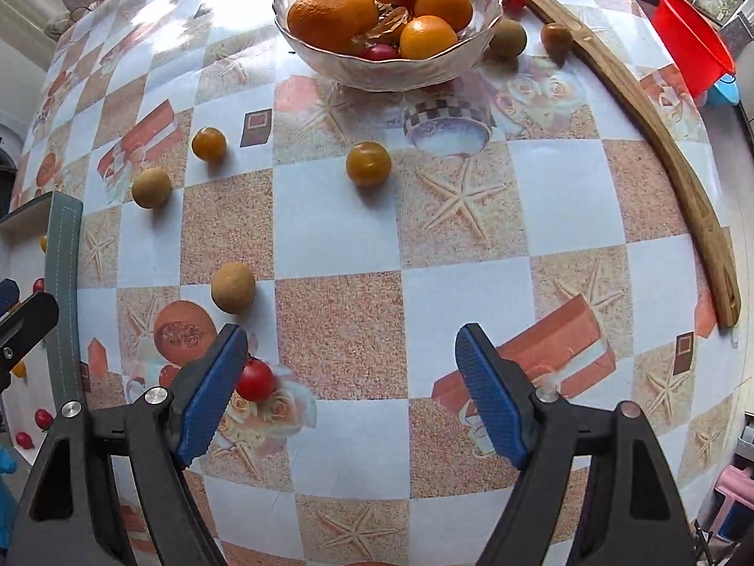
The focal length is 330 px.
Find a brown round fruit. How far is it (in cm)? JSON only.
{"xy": [368, 160], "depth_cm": 14.9}
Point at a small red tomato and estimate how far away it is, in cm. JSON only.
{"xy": [257, 382], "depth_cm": 14.4}
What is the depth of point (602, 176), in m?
0.141
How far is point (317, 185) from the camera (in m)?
0.172
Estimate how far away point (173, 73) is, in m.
0.216
